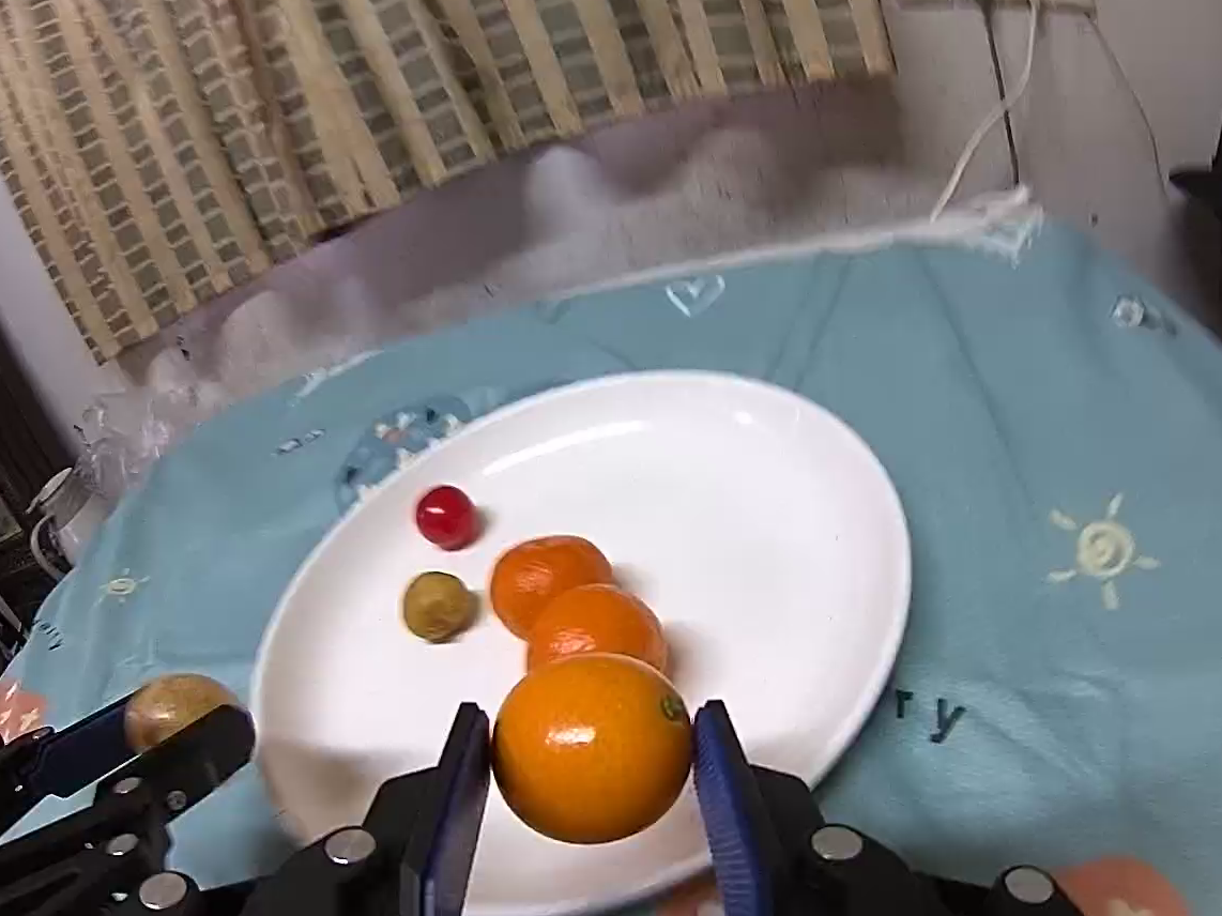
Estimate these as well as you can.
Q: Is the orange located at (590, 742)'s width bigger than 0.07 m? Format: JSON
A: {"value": false}
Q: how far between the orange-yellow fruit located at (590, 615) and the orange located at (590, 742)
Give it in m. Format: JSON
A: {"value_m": 0.087}
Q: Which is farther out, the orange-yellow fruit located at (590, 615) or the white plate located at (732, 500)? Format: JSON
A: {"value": "white plate"}
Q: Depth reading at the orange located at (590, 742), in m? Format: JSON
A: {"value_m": 0.108}
